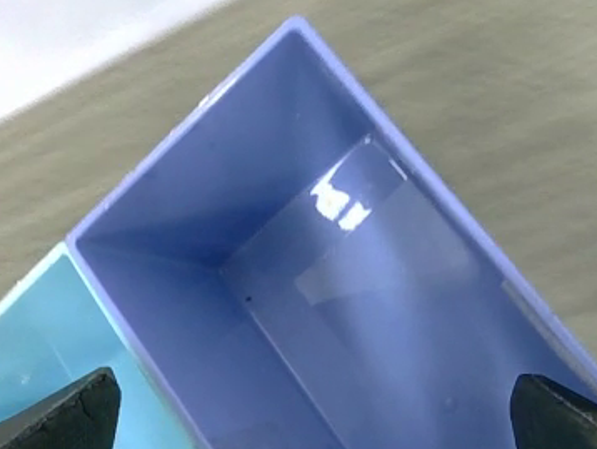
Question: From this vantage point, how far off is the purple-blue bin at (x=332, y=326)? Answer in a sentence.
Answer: The range from the camera to the purple-blue bin is 0.204 m.

